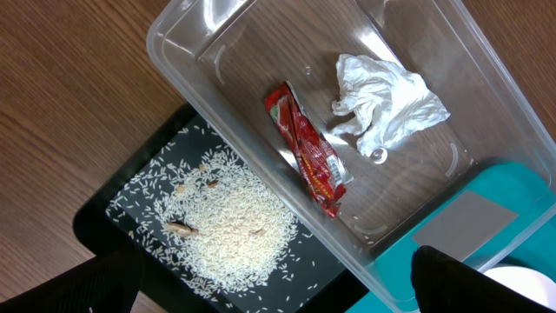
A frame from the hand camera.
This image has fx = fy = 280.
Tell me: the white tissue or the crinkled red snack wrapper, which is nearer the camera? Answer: Comparing how far the white tissue and the crinkled red snack wrapper are from the camera, the nearer is the white tissue.
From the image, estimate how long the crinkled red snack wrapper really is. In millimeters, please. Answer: The longest side of the crinkled red snack wrapper is approximately 133 millimeters.
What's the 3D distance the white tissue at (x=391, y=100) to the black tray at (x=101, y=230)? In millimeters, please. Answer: As the crow flies, the white tissue at (x=391, y=100) to the black tray at (x=101, y=230) is 318 millimeters.
